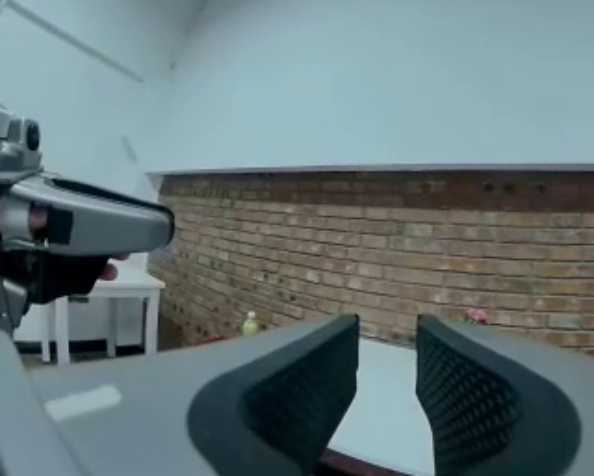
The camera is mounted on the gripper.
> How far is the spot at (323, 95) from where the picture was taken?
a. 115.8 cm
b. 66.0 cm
a
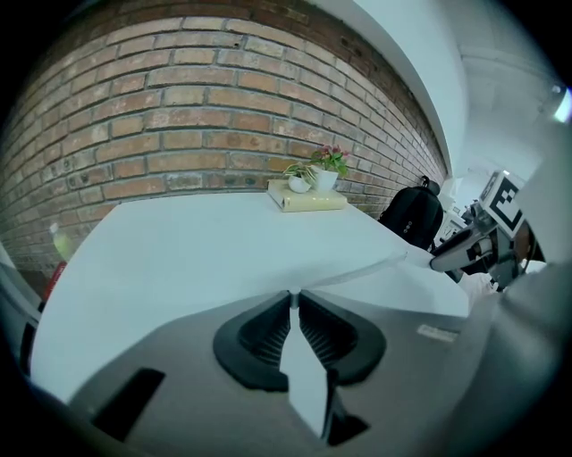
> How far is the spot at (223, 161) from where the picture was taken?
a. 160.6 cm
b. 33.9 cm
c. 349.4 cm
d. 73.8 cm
b
